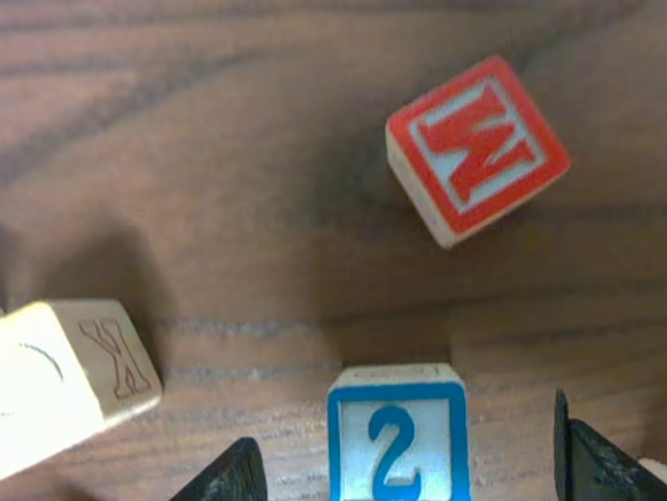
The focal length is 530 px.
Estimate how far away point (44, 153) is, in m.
0.14
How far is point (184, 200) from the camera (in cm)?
14.5
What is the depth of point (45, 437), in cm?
11.2
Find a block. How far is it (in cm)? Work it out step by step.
Location: (476, 150)
Opposite edges: (435, 91), (510, 210)
Apparent span = sqrt((510 - 435)**2 + (210 - 91)**2) = 141 px
Real span ~ 3.1 cm
Depth = focal length * real span / apparent span = 530 * 3.1 / 141 = 11.7 cm
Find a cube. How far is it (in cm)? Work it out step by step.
Location: (45, 377)
Opposite edges: (12, 312), (75, 443)
Apparent span = sqrt((75 - 12)**2 + (443 - 312)**2) = 145 px
Real span ~ 3.1 cm
Depth = focal length * real span / apparent span = 530 * 3.1 / 145 = 11.3 cm
